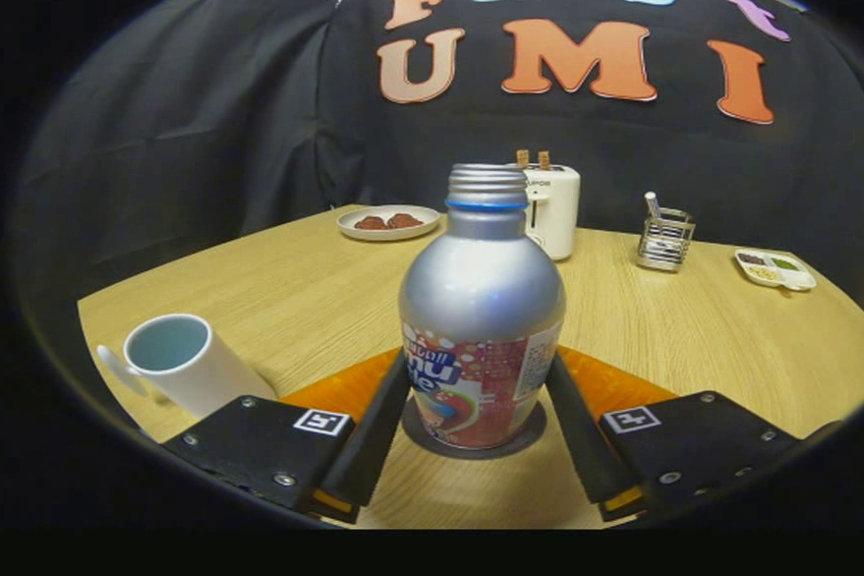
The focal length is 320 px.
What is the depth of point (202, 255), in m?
0.435
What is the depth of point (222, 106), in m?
0.640
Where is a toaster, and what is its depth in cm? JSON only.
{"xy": [553, 210], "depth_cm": 46.7}
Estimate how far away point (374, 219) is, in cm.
63.1
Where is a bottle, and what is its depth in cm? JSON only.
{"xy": [481, 317], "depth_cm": 9.2}
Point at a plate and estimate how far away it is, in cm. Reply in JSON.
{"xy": [387, 220], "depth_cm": 62.5}
